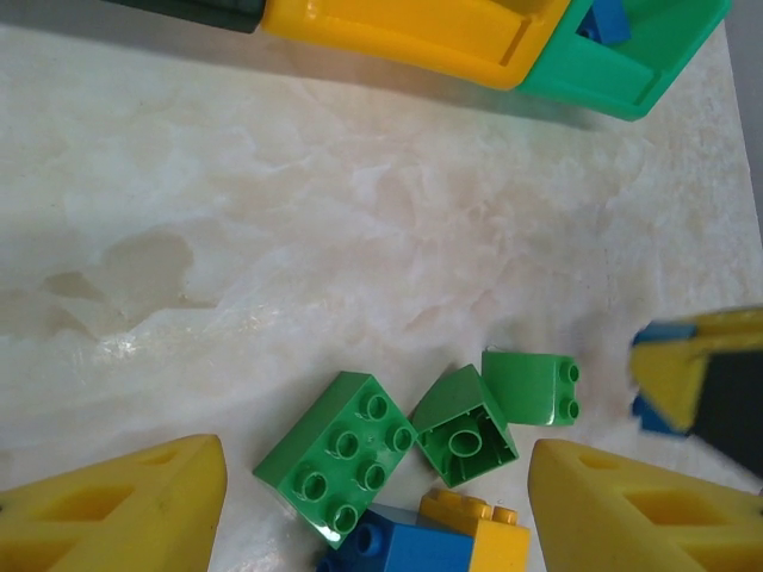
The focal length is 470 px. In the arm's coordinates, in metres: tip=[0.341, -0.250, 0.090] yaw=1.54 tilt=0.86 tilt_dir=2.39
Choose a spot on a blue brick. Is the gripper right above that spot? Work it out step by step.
Blue brick: at (390, 541)
Going straight down, the gripper lands at: (237, 421)
Error right in the image ≈ 0.039 m
Error up in the image ≈ -0.036 m
Image right, in the arm's axes = (cos(yaw), sin(yaw)) = (cos(1.54), sin(1.54)) = (0.031, 1.000)
Image up, in the arm's axes = (-sin(yaw), cos(yaw)) = (-1.000, 0.031)
Move = error right · image right + error up · image up = 0.039 · (0.031, 1.000) + (-0.036) · (-1.000, 0.031) = (0.037, 0.038) m
New position = tip + move = (0.341, -0.250) + (0.037, 0.038) = (0.378, -0.212) m
Length of the move = √(0.037² + 0.038²) = 0.053 m
Lined up (within 0.02 m)? 0.053 ≥ 0.02, so no
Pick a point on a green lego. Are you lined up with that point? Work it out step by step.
Green lego: at (335, 459)
Going straight down, the gripper lands at: (237, 421)
Error right in the image ≈ 0.026 m
Error up in the image ≈ -0.011 m
Image right, in the arm's axes = (cos(yaw), sin(yaw)) = (cos(1.54), sin(1.54)) = (0.031, 1.000)
Image up, in the arm's axes = (-sin(yaw), cos(yaw)) = (-1.000, 0.031)
Move = error right · image right + error up · image up = 0.026 · (0.031, 1.000) + (-0.011) · (-1.000, 0.031) = (0.012, 0.026) m
New position = tip + move = (0.341, -0.250) + (0.012, 0.026) = (0.353, -0.224) m
Length of the move = √(0.012² + 0.026²) = 0.029 m
Lined up (within 0.02 m)? 0.029 ≥ 0.02, so no
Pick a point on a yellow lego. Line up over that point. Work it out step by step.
Yellow lego: at (502, 542)
Going straight down, the gripper lands at: (237, 421)
Error right in the image ≈ 0.092 m
Error up in the image ≈ -0.047 m
Image right, in the arm's axes = (cos(yaw), sin(yaw)) = (cos(1.54), sin(1.54)) = (0.031, 1.000)
Image up, in the arm's axes = (-sin(yaw), cos(yaw)) = (-1.000, 0.031)
Move = error right · image right + error up · image up = 0.092 · (0.031, 1.000) + (-0.047) · (-1.000, 0.031) = (0.050, 0.091) m
New position = tip + move = (0.341, -0.250) + (0.050, 0.091) = (0.391, -0.159) m
Length of the move = √(0.050² + 0.091²) = 0.104 m
Lined up to begin with (within 0.02 m)? 0.104 ≥ 0.02, so no
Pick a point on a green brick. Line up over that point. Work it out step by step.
Green brick: at (531, 386)
Going straight down, the gripper lands at: (237, 421)
Error right in the image ≈ 0.124 m
Error up in the image ≈ 0.009 m
Image right, in the arm's axes = (cos(yaw), sin(yaw)) = (cos(1.54), sin(1.54)) = (0.031, 1.000)
Image up, in the arm's axes = (-sin(yaw), cos(yaw)) = (-1.000, 0.031)
Move = error right · image right + error up · image up = 0.124 · (0.031, 1.000) + 0.009 · (-1.000, 0.031) = (-0.005, 0.124) m
New position = tip + move = (0.341, -0.250) + (-0.005, 0.124) = (0.336, -0.126) m
Length of the move = √((-0.005)² + 0.124²) = 0.124 m
Lined up to begin with (within 0.02 m)? 0.124 ≥ 0.02, so no
